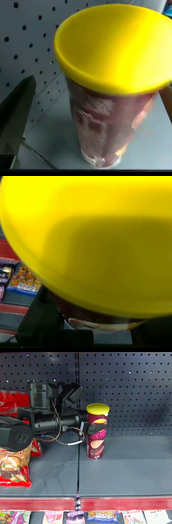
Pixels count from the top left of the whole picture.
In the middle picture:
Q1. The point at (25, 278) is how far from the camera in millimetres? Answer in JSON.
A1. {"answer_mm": 655}

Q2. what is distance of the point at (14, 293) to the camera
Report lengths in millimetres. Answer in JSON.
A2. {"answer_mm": 645}

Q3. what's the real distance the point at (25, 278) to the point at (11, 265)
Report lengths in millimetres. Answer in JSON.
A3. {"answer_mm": 112}

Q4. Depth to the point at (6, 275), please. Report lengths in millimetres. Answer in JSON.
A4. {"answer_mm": 677}

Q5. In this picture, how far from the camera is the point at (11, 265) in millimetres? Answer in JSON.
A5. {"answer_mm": 703}

